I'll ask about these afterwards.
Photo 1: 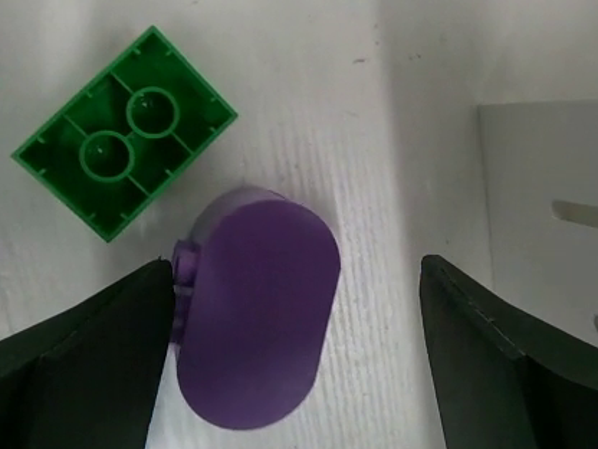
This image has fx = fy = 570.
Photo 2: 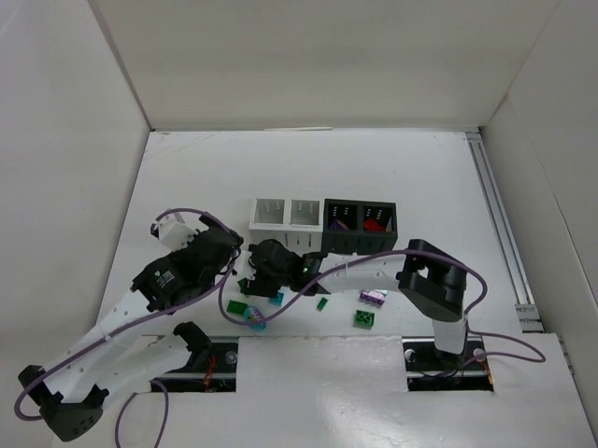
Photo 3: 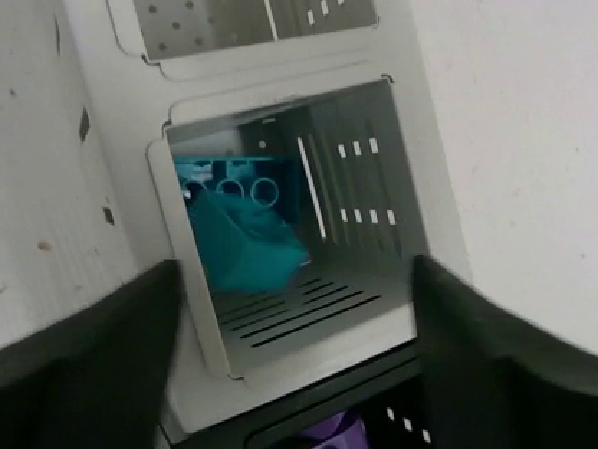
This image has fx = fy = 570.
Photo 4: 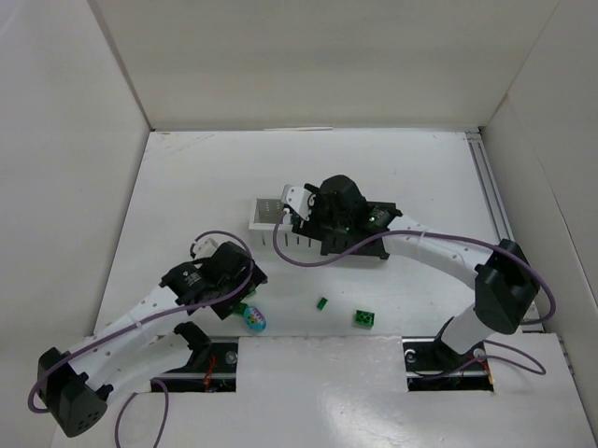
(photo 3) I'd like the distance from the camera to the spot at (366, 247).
about 23.1cm
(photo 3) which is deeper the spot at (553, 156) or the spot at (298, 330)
the spot at (553, 156)
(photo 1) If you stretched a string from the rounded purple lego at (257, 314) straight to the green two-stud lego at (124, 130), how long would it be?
about 5.9cm
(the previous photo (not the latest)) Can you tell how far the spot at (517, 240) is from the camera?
about 37.6cm
